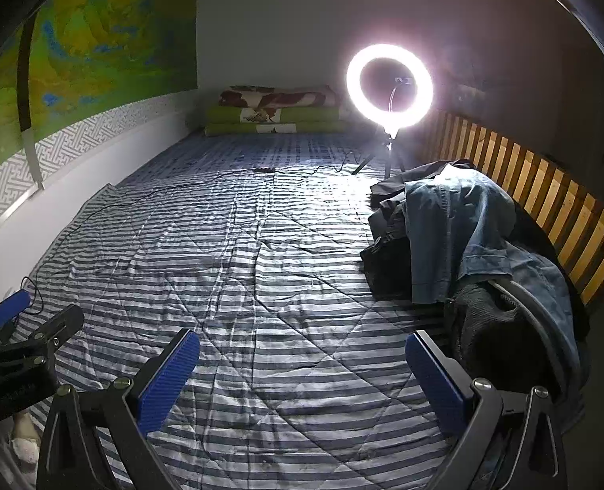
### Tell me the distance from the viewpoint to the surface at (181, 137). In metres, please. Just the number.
1.365

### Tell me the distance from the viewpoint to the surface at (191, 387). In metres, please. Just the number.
0.247

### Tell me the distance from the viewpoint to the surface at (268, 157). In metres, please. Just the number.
0.927

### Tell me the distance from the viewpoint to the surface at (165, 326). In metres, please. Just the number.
0.322

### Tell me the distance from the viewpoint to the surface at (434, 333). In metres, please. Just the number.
0.308

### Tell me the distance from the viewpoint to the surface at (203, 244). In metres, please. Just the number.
0.479

